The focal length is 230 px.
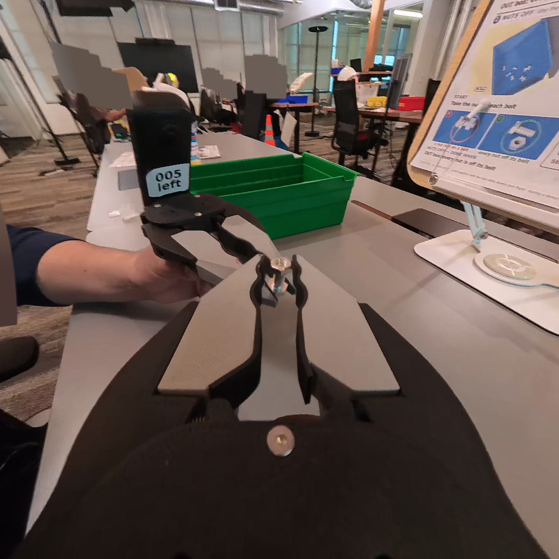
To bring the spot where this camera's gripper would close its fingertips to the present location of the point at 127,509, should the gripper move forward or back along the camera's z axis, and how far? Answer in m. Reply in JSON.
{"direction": "back", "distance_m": 0.112}

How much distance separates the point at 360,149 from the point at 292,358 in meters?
3.019

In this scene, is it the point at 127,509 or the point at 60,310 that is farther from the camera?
the point at 60,310

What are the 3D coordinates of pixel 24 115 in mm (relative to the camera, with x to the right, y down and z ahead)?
(-5003, -3218, 4592)

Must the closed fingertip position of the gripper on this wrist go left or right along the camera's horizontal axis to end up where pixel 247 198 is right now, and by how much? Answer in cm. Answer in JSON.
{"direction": "left", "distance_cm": 5.0}

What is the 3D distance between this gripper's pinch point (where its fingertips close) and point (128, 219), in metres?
0.535

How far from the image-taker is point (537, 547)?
4.0 cm

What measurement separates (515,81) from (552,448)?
0.360 meters

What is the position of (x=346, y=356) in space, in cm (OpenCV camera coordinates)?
(2.1, 2.4, 7.3)

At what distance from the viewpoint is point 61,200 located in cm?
276.2

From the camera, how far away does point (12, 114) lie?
4497 millimetres

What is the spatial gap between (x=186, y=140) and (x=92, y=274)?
21.8 centimetres

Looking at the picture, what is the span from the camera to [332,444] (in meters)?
0.049

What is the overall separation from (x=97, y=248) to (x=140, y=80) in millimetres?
1537

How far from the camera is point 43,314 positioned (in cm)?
136.9

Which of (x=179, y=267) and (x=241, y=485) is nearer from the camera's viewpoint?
(x=241, y=485)

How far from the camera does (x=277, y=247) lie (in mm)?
432

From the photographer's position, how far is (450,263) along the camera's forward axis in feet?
1.240

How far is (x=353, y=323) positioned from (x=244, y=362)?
1.62 inches

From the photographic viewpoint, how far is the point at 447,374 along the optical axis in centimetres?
23.7

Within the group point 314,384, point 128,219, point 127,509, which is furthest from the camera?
point 128,219

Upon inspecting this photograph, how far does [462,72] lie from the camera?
0.298 m

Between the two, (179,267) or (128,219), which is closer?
(179,267)

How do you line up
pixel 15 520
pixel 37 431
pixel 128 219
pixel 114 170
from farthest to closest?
pixel 114 170, pixel 128 219, pixel 37 431, pixel 15 520

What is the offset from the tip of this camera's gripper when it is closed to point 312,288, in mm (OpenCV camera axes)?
(15, 18, -49)

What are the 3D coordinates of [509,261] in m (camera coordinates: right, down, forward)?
(0.354, -0.027, 0.362)

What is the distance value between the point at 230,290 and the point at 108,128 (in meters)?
3.698
